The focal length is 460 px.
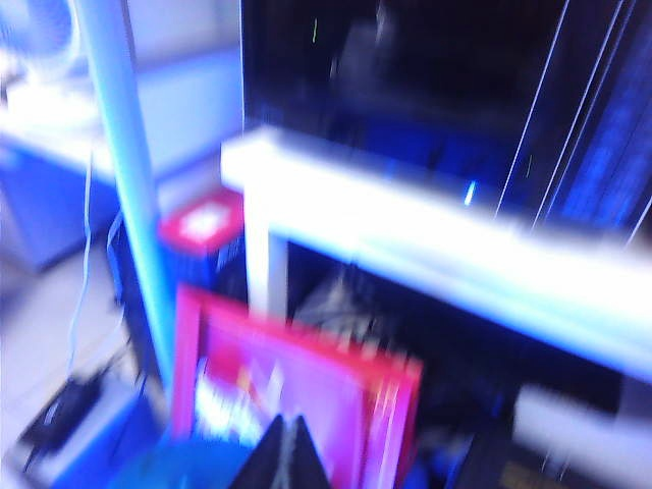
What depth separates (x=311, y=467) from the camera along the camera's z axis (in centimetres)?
8.0

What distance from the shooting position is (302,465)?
82mm
